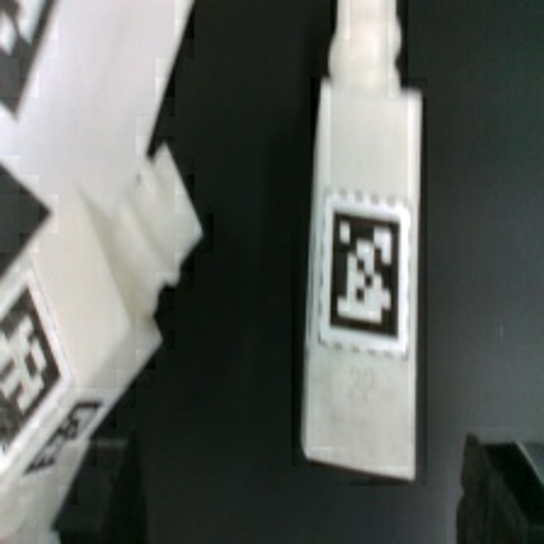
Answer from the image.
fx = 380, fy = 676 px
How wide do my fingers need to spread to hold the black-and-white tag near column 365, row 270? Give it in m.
I'd say 0.025 m.
